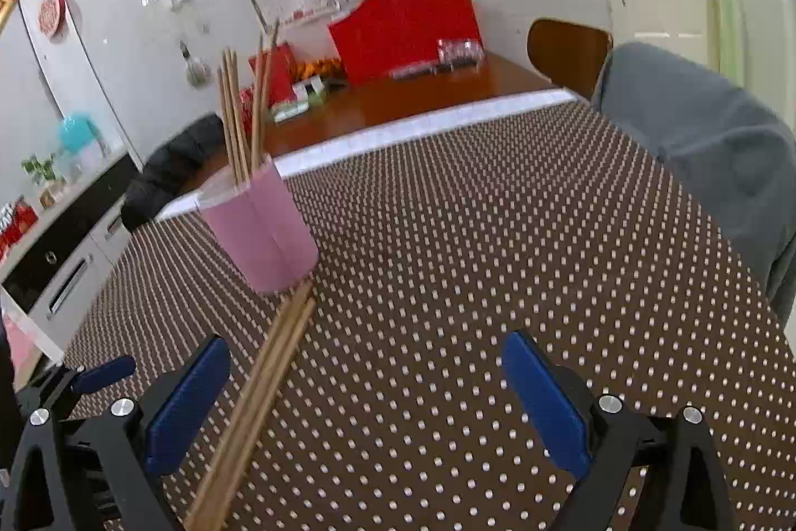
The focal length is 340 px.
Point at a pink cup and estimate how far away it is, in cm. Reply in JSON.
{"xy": [256, 222], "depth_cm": 27.5}
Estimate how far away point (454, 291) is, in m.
0.249
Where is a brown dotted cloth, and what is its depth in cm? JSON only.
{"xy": [400, 479], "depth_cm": 15.5}
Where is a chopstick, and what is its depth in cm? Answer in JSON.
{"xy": [277, 355], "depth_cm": 24.6}
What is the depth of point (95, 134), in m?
1.171
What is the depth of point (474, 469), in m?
0.146
